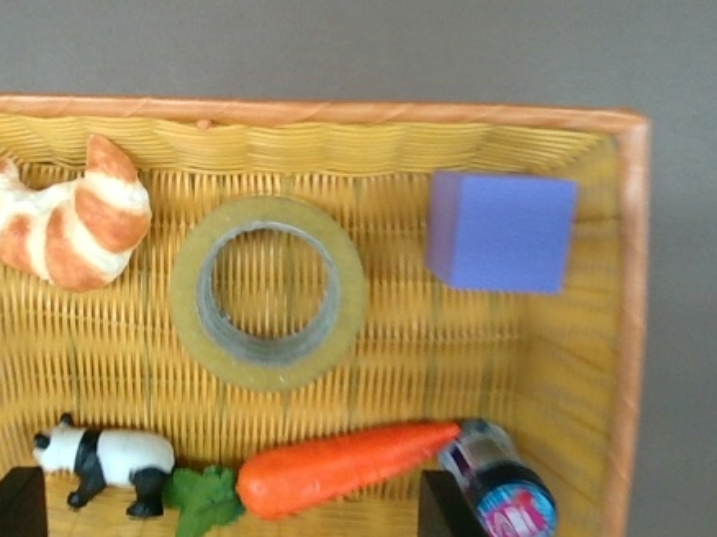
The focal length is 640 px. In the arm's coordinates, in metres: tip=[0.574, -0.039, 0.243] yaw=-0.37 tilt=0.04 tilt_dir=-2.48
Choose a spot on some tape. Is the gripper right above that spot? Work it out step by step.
Tape: at (243, 359)
Going straight down, the gripper lands at: (264, 317)
Error right in the picture ≈ -0.010 m
Error up in the picture ≈ -0.015 m
Picture right, in the arm's axes = (cos(yaw), sin(yaw)) = (cos(-0.37), sin(-0.37)) = (0.932, -0.362)
Picture up, in the arm's axes = (-sin(yaw), cos(yaw)) = (0.362, 0.932)
Move = error right × picture right + error up × picture up = -0.010 × (0.932, -0.362) + (-0.015) × (0.362, 0.932) = (-0.015, -0.010) m
Target = tip + move = (0.574, -0.039) + (-0.015, -0.010) = (0.559, -0.049) m
Length of the move = √((-0.015)² + (-0.010)²) = 0.018 m
Lined up (within 0.02 m)? 0.018 < 0.02, so yes
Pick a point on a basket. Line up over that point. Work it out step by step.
Basket: at (17, 351)
Going straight down, the gripper lands at: (264, 317)
Error right in the picture ≈ -0.159 m
Error up in the picture ≈ -0.018 m
Picture right, in the arm's axes = (cos(yaw), sin(yaw)) = (cos(-0.37), sin(-0.37)) = (0.932, -0.362)
Picture up, in the arm's axes = (-sin(yaw), cos(yaw)) = (0.362, 0.932)
Move = error right × picture right + error up × picture up = -0.159 × (0.932, -0.362) + (-0.018) × (0.362, 0.932) = (-0.155, 0.041) m
Target = tip + move = (0.574, -0.039) + (-0.155, 0.041) = (0.419, 0.002) m
Length of the move = √((-0.155)² + 0.041²) = 0.160 m
Already lined up (within 0.02 m)? 0.160 ≥ 0.02, so no
